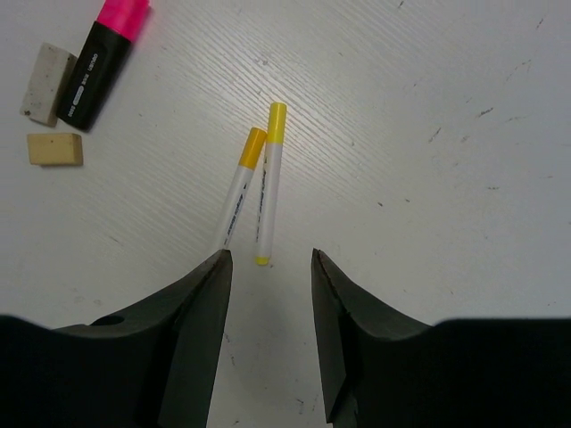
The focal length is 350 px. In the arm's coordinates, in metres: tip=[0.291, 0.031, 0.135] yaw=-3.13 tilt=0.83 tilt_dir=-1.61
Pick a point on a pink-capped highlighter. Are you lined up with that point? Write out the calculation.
Pink-capped highlighter: at (116, 30)
Going straight down, the gripper lands at: (269, 231)
Error right in the image ≈ -0.108 m
Error up in the image ≈ 0.141 m
Image right, in the arm's axes = (cos(yaw), sin(yaw)) = (cos(-3.13), sin(-3.13)) = (-1.000, -0.012)
Image up, in the arm's axes = (-sin(yaw), cos(yaw)) = (0.012, -1.000)
Move = error right * image right + error up * image up = -0.108 * (-1.000, -0.012) + 0.141 * (0.012, -1.000) = (0.110, -0.140) m
Target = tip + move = (0.291, 0.031) + (0.110, -0.140) = (0.401, -0.109) m
Length of the move = sqrt(0.110^2 + (-0.140)^2) = 0.178 m
Lined up (within 0.02 m)? 0.178 >= 0.02, so no
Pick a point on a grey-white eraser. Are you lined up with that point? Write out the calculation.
Grey-white eraser: at (54, 61)
Going straight down, the gripper lands at: (269, 231)
Error right in the image ≈ -0.154 m
Error up in the image ≈ 0.121 m
Image right, in the arm's axes = (cos(yaw), sin(yaw)) = (cos(-3.13), sin(-3.13)) = (-1.000, -0.012)
Image up, in the arm's axes = (-sin(yaw), cos(yaw)) = (0.012, -1.000)
Move = error right * image right + error up * image up = -0.154 * (-1.000, -0.012) + 0.121 * (0.012, -1.000) = (0.155, -0.119) m
Target = tip + move = (0.291, 0.031) + (0.155, -0.119) = (0.446, -0.088) m
Length of the move = sqrt(0.155^2 + (-0.119)^2) = 0.195 m
Lined up (within 0.02 m)? 0.195 >= 0.02, so no
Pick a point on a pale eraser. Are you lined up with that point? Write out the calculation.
Pale eraser: at (48, 149)
Going straight down, the gripper lands at: (269, 231)
Error right in the image ≈ -0.160 m
Error up in the image ≈ 0.060 m
Image right, in the arm's axes = (cos(yaw), sin(yaw)) = (cos(-3.13), sin(-3.13)) = (-1.000, -0.012)
Image up, in the arm's axes = (-sin(yaw), cos(yaw)) = (0.012, -1.000)
Move = error right * image right + error up * image up = -0.160 * (-1.000, -0.012) + 0.060 * (0.012, -1.000) = (0.161, -0.058) m
Target = tip + move = (0.291, 0.031) + (0.161, -0.058) = (0.452, -0.027) m
Length of the move = sqrt(0.161^2 + (-0.058)^2) = 0.171 m
Lined up (within 0.02 m)? 0.171 >= 0.02, so no
